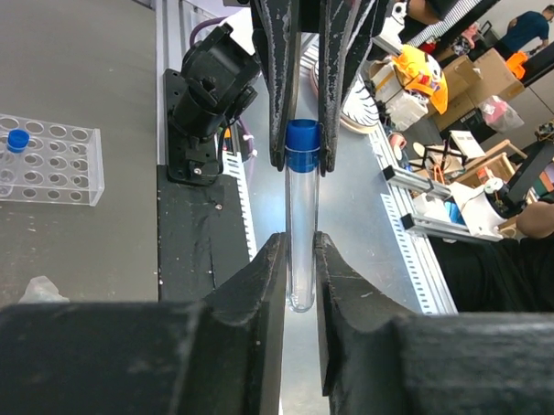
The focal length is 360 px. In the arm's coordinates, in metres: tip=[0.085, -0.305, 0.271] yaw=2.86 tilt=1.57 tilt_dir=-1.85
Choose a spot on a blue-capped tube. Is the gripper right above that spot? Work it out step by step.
Blue-capped tube: at (302, 141)
Going straight down, the gripper lands at: (300, 242)
Gap right in the image ≈ -0.027 m
Gap up in the image ≈ 0.009 m
Image right, in the arm's axes = (cos(yaw), sin(yaw)) = (cos(2.86), sin(2.86)) = (-0.961, 0.278)
Image up, in the arm's axes = (-sin(yaw), cos(yaw)) = (-0.278, -0.961)
Move = gap right × image right + gap up × image up = -0.027 × (-0.961, 0.278) + 0.009 × (-0.278, -0.961) = (0.023, -0.016) m
Goal = tip + move = (0.085, -0.305) + (0.023, -0.016) = (0.108, -0.321) m
Distance to move = √(0.023² + (-0.016)²) = 0.028 m
Lined up (within 0.02 m)? 0.028 ≥ 0.02, so no
